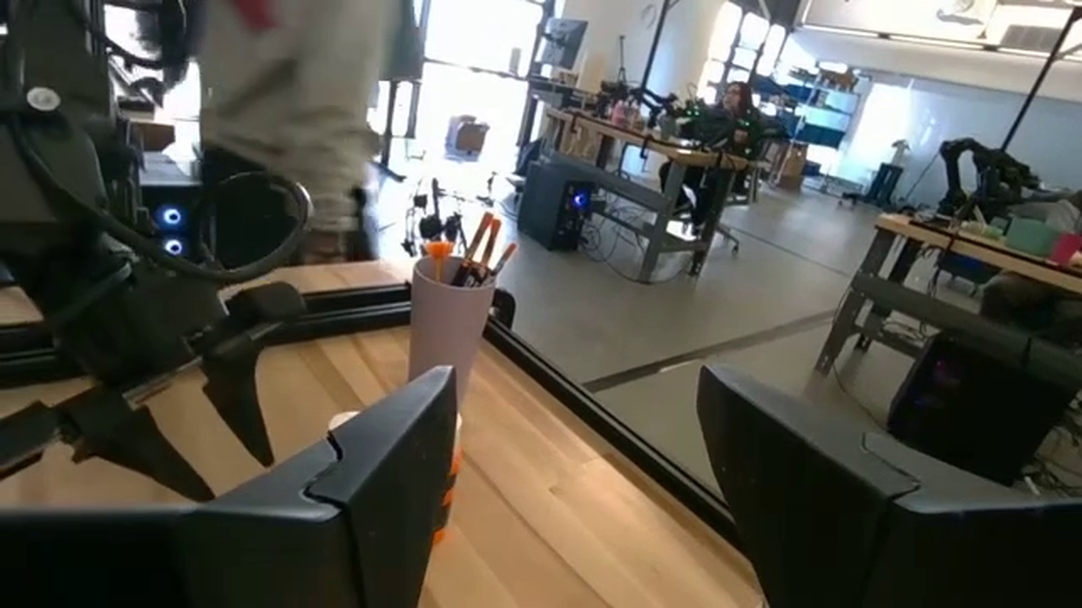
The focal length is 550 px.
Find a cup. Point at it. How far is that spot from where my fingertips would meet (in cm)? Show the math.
Where the fingertips would meet: pixel (591, 392), depth ≈ 10.9 cm
Cup: pixel (448, 314), depth ≈ 48.5 cm
Ahead = object depth - fingertip depth = 48.5 - 10.9 = 37.6 cm
Right of the fingertips ≈ -8.9 cm
Down from the fingertips ≈ -0.5 cm
Distance = √(ahead² + right² + down²) = √(37.6² + (-8.9)² + (-0.5)²) = 38.6 cm
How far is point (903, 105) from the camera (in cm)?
447.3
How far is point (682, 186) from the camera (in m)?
3.226
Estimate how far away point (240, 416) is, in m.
0.351
